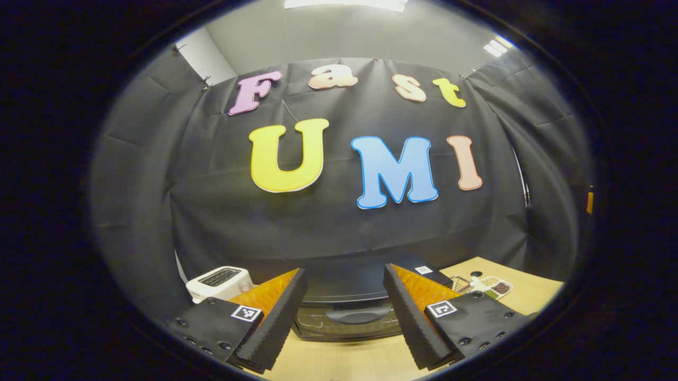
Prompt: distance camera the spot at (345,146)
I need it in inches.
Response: Around 25.7 inches.

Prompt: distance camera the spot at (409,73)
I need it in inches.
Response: Around 29.0 inches.

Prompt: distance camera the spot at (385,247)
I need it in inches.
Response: Around 24.4 inches.

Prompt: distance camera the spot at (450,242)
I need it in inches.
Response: Around 24.9 inches.

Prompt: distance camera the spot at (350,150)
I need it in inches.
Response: Around 25.7 inches.

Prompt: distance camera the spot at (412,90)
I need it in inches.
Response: Around 28.3 inches.

